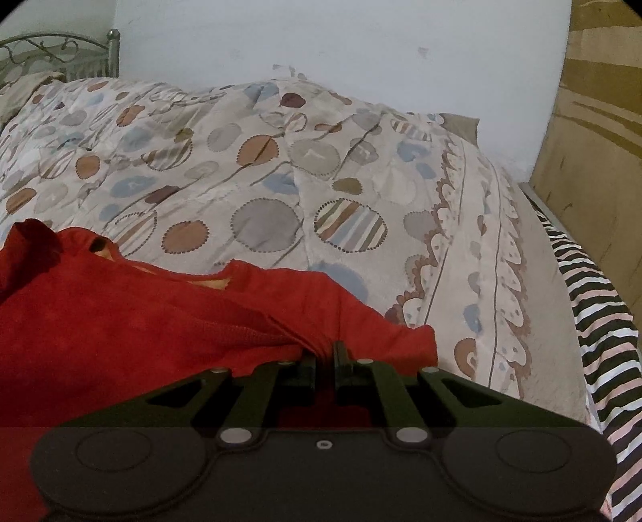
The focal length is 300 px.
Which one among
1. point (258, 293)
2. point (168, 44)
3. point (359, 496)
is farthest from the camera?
point (168, 44)

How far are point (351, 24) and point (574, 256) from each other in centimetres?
117.4

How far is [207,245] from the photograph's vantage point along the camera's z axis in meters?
0.268

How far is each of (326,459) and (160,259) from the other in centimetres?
25.7

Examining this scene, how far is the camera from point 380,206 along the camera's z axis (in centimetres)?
34.8

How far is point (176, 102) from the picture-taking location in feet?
1.406

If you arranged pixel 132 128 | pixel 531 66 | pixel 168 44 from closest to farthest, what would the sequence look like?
1. pixel 132 128
2. pixel 531 66
3. pixel 168 44

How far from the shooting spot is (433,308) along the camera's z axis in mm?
246

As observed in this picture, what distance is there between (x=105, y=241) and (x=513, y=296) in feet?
1.367

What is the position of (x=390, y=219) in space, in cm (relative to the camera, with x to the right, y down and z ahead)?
(7.6, -6.6, 33.6)

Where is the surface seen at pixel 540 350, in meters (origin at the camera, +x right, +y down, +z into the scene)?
(0.202, 0.070, 0.221)

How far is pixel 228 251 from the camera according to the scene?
270 millimetres

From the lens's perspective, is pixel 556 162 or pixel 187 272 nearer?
pixel 187 272

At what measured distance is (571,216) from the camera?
0.733m

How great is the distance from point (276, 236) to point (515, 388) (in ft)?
0.838

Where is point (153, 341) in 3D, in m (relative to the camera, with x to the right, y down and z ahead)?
(-0.091, 0.035, 0.139)

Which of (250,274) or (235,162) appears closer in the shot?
(250,274)

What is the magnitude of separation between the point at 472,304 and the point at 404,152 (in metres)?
0.277

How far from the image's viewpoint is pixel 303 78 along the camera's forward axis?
43.62 inches

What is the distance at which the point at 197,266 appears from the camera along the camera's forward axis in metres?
0.250

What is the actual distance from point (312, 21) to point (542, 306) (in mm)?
1327

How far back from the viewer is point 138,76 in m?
1.203

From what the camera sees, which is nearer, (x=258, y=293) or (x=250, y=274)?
(x=258, y=293)
